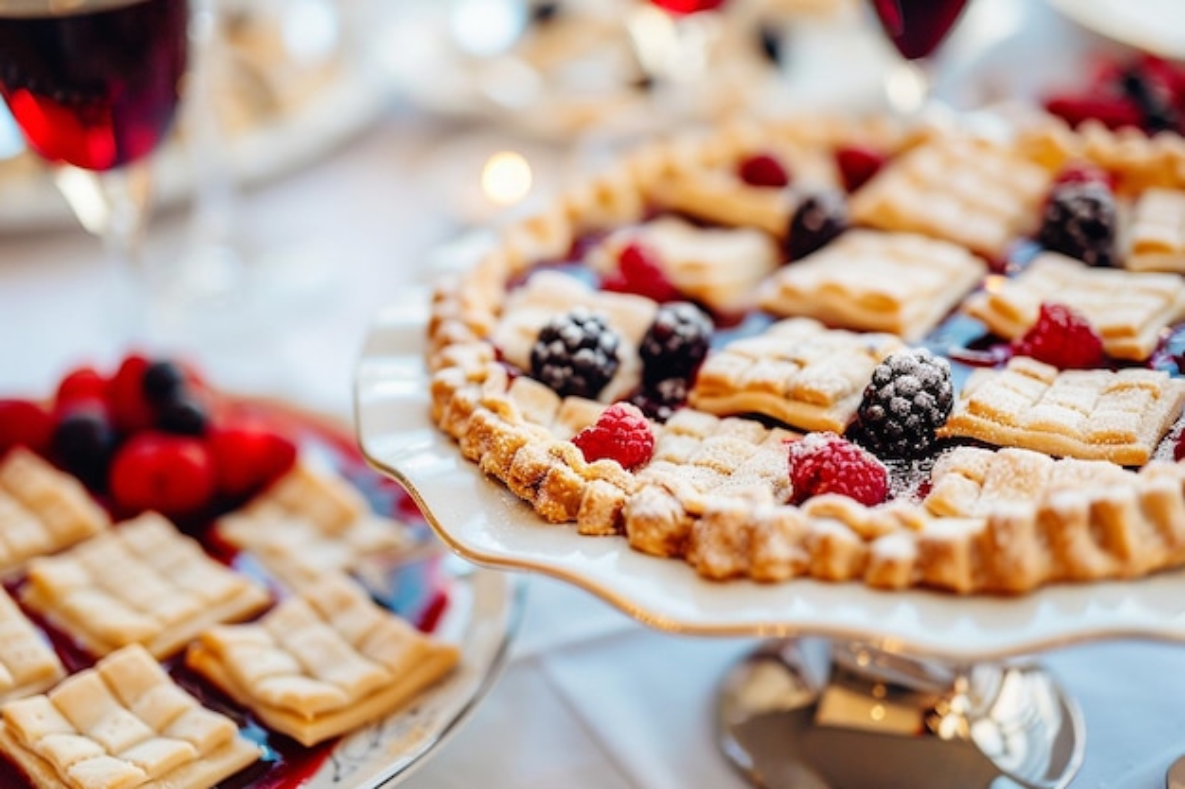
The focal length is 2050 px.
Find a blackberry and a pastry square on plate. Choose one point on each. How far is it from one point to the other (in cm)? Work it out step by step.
Blackberry: pixel (905, 403), depth ~ 43.1 cm
Pastry square on plate: pixel (322, 661), depth ~ 46.7 cm
Difference in the image plane ~ 14.0 cm
Depth difference = 46.7 - 43.1 = 3.6 cm
Distance = sqrt(difference in the image plane**2 + depth difference**2) = sqrt(14.0**2 + 3.6**2) = 14.5 cm
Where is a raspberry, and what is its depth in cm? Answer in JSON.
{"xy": [163, 473], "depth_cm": 52.4}
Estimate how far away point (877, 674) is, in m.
0.481
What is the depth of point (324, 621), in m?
0.479
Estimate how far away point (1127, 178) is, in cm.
52.7
